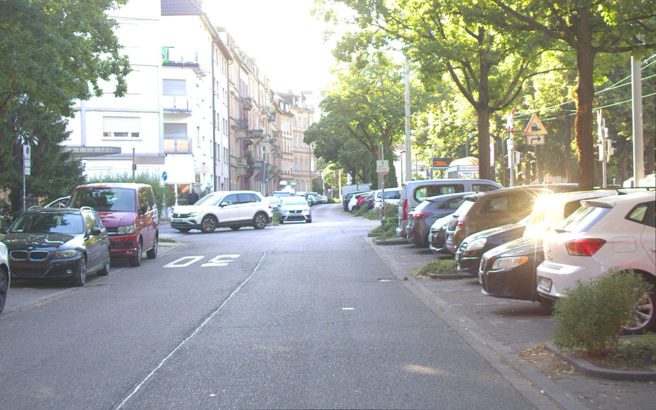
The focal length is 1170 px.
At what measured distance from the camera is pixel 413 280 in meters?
21.8

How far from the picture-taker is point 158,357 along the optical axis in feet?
35.8

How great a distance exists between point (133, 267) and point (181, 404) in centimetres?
1856

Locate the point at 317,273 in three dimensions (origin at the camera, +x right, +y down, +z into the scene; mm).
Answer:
(-165, 1444, 23534)

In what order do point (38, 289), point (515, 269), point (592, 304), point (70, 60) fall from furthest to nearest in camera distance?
1. point (70, 60)
2. point (38, 289)
3. point (515, 269)
4. point (592, 304)

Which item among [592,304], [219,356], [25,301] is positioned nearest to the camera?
[592,304]

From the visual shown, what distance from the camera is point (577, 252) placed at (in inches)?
461

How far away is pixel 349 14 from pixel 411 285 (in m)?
15.7

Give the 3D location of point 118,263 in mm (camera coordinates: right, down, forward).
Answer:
(-4396, 1309, 24765)

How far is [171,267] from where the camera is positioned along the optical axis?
26.4 metres

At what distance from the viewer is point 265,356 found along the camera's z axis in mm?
10831

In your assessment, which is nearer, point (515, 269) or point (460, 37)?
point (515, 269)

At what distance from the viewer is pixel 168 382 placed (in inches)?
370

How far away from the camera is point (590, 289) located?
9690 mm

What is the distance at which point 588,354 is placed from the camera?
10.3 meters

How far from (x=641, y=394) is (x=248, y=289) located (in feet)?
38.7

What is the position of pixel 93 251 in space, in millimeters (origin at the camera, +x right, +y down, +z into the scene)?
(-4368, 949, 21987)

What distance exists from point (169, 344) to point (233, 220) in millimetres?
34938

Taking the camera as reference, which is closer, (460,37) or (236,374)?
(236,374)

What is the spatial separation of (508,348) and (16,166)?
45.0m

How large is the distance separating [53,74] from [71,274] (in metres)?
9.86

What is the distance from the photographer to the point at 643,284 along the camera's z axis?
9.54 meters

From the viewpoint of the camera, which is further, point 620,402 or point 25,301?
point 25,301
